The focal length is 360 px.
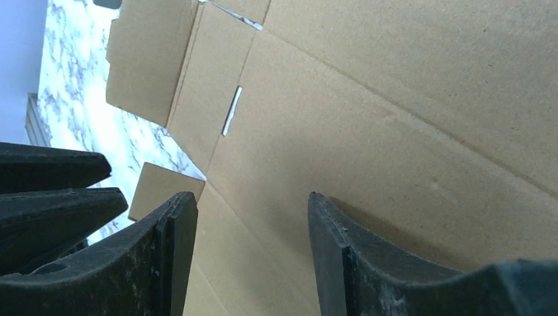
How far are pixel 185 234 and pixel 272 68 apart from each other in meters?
0.090

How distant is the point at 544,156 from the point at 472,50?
37 mm

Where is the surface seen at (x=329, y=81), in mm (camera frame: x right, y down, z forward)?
(21, -32, 149)

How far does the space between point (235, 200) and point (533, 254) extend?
0.134m

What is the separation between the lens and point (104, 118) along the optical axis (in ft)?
1.115

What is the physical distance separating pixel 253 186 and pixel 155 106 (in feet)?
0.336

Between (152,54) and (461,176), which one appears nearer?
(461,176)

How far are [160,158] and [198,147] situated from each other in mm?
53

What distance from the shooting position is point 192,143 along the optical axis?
0.225 metres

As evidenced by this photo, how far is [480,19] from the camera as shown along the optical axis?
0.358ft

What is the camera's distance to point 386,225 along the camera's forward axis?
5.25 inches

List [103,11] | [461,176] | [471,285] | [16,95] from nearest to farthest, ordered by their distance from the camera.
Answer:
1. [471,285]
2. [461,176]
3. [103,11]
4. [16,95]

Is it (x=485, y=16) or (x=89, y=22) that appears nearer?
(x=485, y=16)

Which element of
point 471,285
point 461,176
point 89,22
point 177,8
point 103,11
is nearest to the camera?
point 471,285

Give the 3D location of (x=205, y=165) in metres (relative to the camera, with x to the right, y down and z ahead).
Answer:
(-0.045, 0.005, 0.216)

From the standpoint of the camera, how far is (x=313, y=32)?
6.09 inches

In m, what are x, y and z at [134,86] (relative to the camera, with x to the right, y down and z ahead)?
(-0.095, -0.047, 0.229)

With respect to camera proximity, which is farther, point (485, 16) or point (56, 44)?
point (56, 44)

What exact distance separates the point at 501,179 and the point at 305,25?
0.098 metres

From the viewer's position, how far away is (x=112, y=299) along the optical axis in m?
0.068

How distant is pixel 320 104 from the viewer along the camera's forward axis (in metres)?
0.153

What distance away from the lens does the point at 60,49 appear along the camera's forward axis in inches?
17.90

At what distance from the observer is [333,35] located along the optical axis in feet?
0.483
